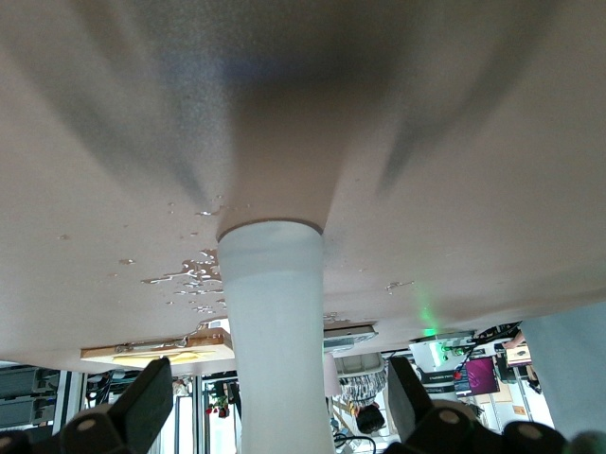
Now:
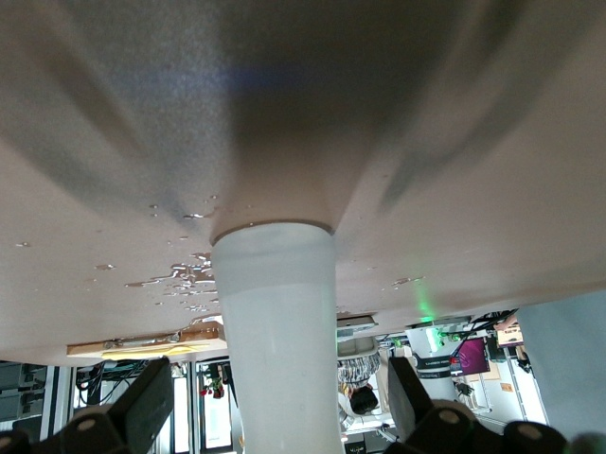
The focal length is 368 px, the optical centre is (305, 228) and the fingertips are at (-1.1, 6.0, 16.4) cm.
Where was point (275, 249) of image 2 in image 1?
[271, 245]
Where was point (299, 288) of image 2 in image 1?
[292, 285]
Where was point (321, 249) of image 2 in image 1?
[312, 247]
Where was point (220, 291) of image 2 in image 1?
[225, 290]
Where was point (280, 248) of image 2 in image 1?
[276, 245]
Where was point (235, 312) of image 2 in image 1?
[237, 309]
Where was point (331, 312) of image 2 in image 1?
[321, 310]
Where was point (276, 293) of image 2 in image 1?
[271, 289]
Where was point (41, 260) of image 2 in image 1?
[74, 253]
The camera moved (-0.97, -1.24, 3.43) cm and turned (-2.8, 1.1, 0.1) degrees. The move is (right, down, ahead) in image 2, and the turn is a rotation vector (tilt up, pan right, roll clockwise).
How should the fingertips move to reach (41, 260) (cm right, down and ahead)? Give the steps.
Same point in image 1: (74, 253)
Lens distortion: small
With the camera's turn undone = (74, 253) rotated by (2.8, -1.1, -0.1) degrees = (65, 236)
Shift in x = 65 - 41 = 24 px
Pixels from centre = 65 - 305 = -240 px
Depth = (focal length * move right - pixels from centre * move ahead) / shift = (368 * (-0.97) - (-240) * 3.43) / 24 = (-356.96 - (-823.2)) / 24 = 466.24 / 24 = 19.4 cm
Right of the camera: about -14.1 cm
Down from the camera: about 1.7 cm
From the fingertips = (right, down, depth) - fingertips = (-14.1, 1.7, 19.4) - (-1.1, 6.0, 16.4) = (-13.0, -4.3, 3.0) cm
Between the fingers? no
